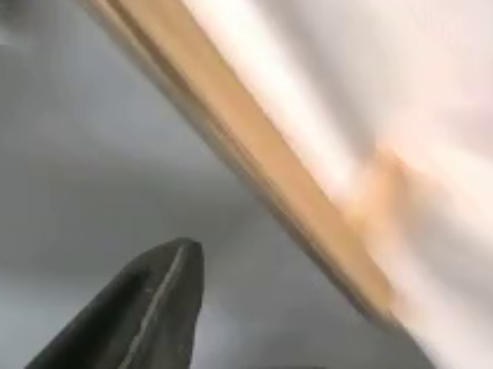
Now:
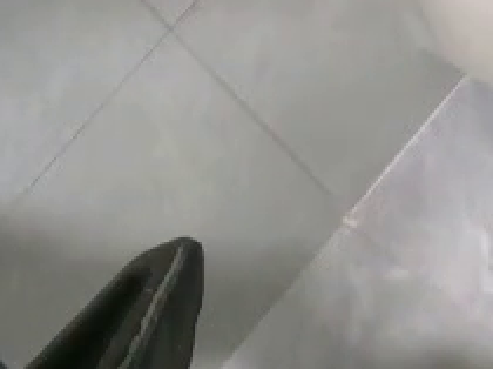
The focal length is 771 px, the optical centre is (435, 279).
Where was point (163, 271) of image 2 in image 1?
on the gripper
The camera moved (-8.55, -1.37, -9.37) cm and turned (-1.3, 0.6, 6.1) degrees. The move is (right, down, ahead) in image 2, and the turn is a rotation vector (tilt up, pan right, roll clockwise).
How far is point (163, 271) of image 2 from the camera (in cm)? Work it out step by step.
Same point in image 1: it moves with the camera, so can't triangulate
Estimated depth: about 12.7 cm
